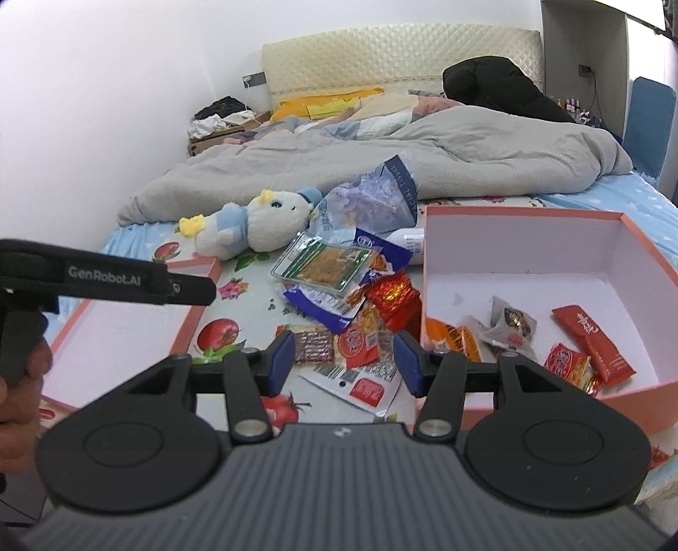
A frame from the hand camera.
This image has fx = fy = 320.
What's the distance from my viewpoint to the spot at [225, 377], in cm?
7.7 cm
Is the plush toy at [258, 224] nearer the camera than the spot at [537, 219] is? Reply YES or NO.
NO
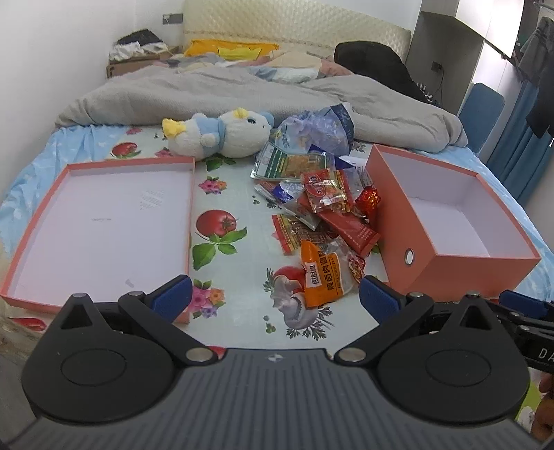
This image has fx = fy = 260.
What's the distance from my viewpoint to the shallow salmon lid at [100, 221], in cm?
37.9 cm
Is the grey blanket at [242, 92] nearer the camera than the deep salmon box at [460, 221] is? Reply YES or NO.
NO
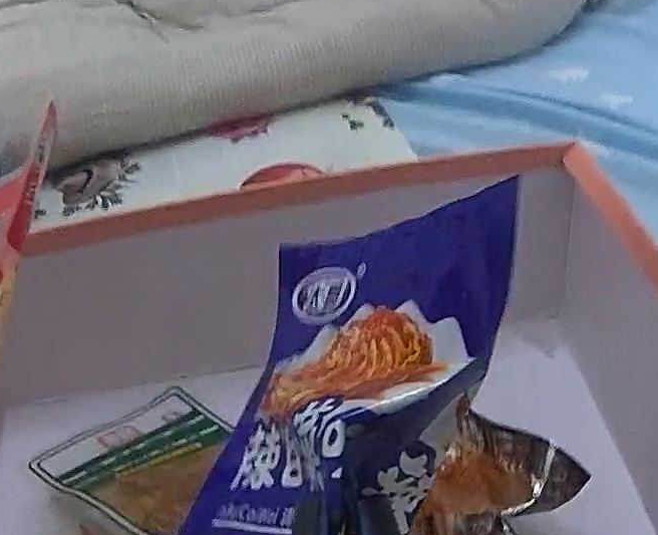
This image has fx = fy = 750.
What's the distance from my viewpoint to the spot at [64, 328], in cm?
37.8 cm
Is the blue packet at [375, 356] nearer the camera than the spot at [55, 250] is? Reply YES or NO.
YES
